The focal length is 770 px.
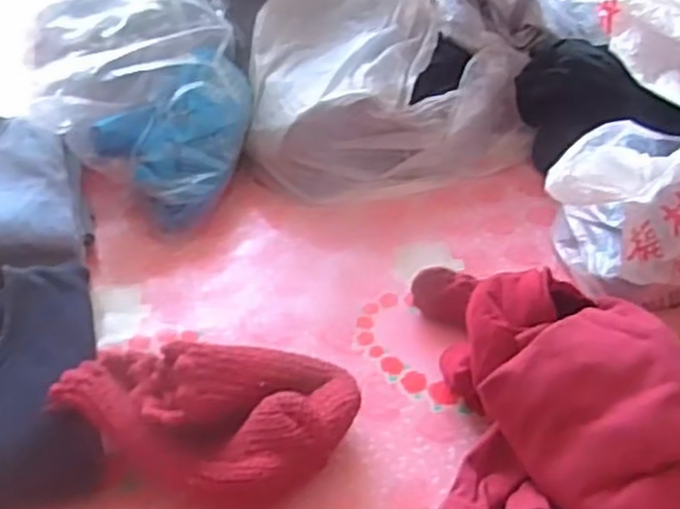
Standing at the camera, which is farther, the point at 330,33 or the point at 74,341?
the point at 330,33

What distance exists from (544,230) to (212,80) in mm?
439

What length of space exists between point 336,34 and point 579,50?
31.5 centimetres

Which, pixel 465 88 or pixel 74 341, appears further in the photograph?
pixel 465 88

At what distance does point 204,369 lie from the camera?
64.0 centimetres

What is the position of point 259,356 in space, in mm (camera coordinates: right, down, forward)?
(-70, 88, 683)

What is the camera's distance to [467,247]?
2.965 feet

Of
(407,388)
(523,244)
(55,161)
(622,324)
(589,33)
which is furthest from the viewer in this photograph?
(589,33)

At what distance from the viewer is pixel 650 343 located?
644 mm

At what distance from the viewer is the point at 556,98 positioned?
976 millimetres

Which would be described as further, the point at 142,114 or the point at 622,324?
the point at 142,114

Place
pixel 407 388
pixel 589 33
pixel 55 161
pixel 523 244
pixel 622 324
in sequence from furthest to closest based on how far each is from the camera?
pixel 589 33 > pixel 523 244 > pixel 55 161 > pixel 407 388 > pixel 622 324

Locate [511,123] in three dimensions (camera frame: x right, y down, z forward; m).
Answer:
(0.232, -0.178, 1.029)

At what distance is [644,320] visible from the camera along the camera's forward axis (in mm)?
678

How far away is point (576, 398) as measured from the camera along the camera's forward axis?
0.62 m

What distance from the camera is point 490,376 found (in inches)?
25.30

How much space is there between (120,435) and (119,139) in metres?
0.35

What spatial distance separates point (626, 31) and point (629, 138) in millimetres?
123

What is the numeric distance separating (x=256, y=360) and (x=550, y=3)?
635 mm

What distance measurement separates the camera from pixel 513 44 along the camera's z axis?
1.03m

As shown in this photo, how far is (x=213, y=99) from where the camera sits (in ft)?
3.00

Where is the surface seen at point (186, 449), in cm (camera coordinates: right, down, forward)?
(-11.9, 15.1, 61.8)

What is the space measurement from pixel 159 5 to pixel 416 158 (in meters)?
0.37
